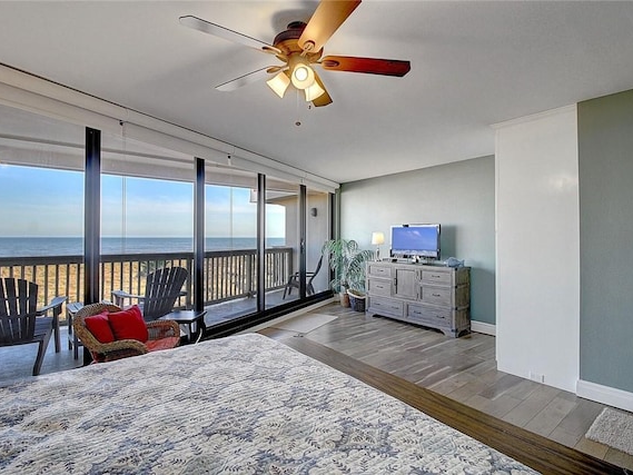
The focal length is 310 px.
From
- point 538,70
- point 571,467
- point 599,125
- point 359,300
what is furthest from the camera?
point 359,300

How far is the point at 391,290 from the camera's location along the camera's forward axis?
192 inches

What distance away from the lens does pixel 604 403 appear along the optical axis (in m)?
2.44

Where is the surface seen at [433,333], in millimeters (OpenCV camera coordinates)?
(1626, 1332, 4272)

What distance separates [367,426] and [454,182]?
173 inches

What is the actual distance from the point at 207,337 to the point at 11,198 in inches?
87.2

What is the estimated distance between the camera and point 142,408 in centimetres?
116

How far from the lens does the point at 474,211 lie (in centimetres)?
452

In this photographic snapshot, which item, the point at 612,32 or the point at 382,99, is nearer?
the point at 612,32

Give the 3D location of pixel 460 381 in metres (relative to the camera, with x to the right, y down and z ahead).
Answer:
(1.32, 1.32, 2.83)

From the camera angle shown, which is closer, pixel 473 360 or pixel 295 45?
pixel 295 45

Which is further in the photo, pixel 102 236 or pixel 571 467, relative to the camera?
pixel 102 236

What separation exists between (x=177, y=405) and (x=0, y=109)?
253 cm

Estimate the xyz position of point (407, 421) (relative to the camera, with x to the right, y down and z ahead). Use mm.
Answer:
(334, 673, 1125)

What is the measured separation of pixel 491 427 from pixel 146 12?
2.71 meters

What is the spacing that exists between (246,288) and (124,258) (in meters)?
1.79

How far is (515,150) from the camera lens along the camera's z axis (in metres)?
3.01

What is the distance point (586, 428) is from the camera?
2.13m

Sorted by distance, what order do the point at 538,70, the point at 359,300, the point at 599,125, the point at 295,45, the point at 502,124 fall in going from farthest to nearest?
the point at 359,300
the point at 502,124
the point at 599,125
the point at 538,70
the point at 295,45

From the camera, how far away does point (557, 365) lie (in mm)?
2738

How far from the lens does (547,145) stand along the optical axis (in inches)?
111

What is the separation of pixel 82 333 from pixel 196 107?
1998 mm

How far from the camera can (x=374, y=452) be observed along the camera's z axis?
0.95 metres
